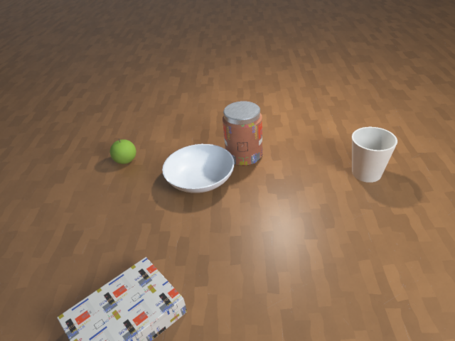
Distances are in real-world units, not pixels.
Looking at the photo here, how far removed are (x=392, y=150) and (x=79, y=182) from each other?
0.69 metres

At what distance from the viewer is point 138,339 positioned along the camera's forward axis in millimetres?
508

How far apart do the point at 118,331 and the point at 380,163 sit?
568 mm

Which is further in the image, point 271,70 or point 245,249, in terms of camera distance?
point 271,70

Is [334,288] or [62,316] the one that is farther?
[334,288]

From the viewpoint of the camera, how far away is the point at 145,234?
69.9cm

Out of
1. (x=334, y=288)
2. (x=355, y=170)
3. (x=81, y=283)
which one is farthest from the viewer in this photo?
(x=355, y=170)

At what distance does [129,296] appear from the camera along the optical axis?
549mm

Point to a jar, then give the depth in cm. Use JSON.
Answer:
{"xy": [243, 132], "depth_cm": 77.7}

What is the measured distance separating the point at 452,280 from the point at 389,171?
27.6 centimetres

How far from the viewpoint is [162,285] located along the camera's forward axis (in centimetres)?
56.0

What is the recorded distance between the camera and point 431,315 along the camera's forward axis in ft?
1.75

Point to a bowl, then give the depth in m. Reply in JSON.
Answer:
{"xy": [198, 168], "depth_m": 0.843}

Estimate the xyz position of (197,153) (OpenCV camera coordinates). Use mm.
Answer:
(-72, -42, 857)

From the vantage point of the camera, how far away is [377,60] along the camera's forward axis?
124.1 cm

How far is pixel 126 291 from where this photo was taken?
0.56 meters

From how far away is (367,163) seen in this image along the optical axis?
28.78 inches

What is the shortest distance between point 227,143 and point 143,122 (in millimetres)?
334

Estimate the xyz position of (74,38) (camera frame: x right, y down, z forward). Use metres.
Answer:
(-0.722, -0.625, 1.687)
